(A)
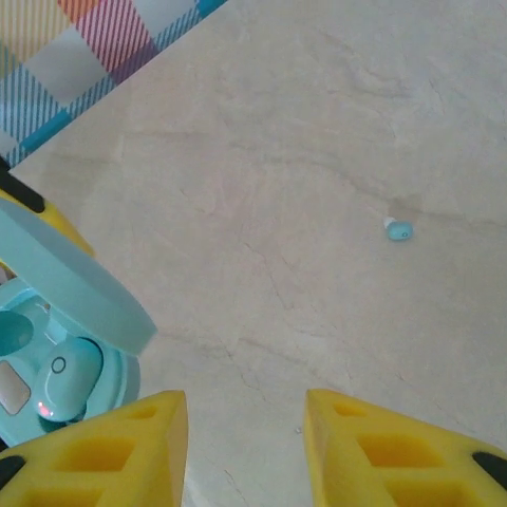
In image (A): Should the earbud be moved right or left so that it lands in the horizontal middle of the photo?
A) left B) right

B

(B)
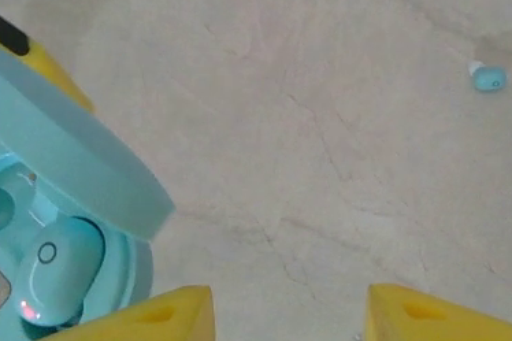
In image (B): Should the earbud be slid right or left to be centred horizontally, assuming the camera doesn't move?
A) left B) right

B

